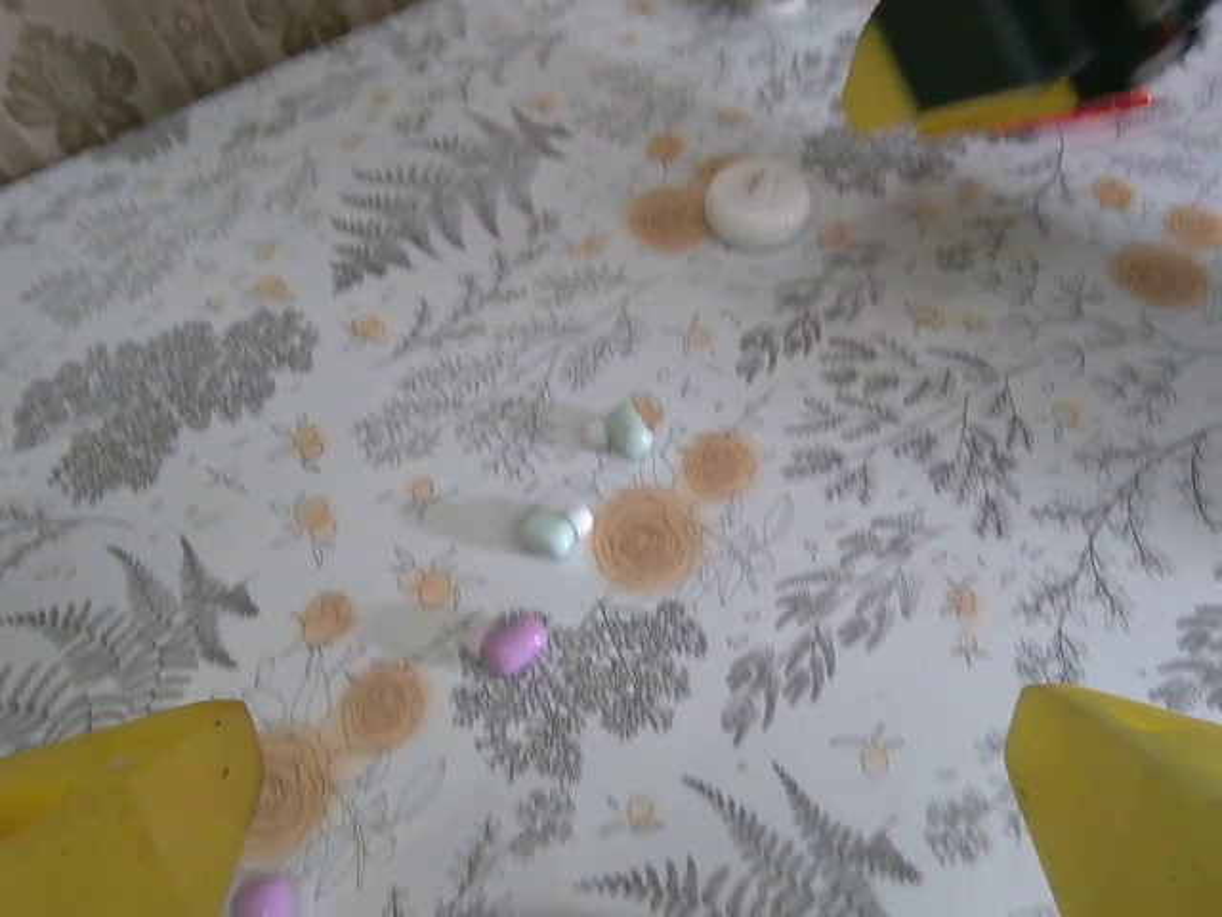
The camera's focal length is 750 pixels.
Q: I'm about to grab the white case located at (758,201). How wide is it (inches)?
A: 1.9 inches
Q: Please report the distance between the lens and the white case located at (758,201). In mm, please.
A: 338 millimeters
